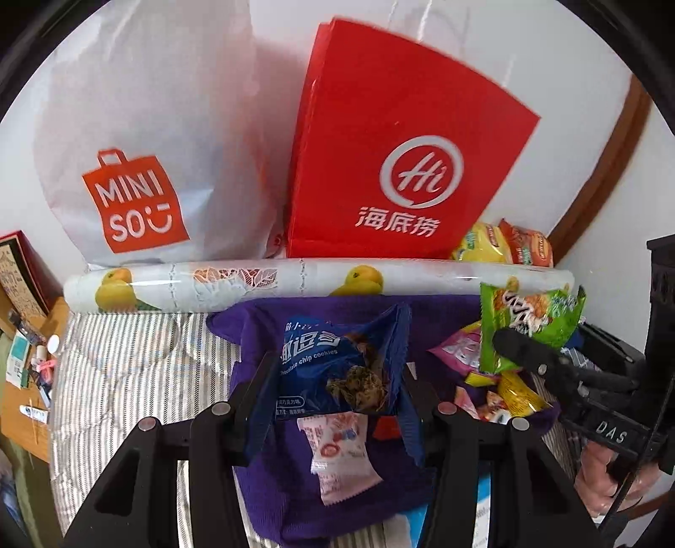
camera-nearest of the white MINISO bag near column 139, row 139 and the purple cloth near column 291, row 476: the white MINISO bag
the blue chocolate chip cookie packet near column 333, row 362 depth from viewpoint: 4.2 inches
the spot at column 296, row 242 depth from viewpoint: 10.8 inches
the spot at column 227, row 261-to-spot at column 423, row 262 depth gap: 2.1 inches
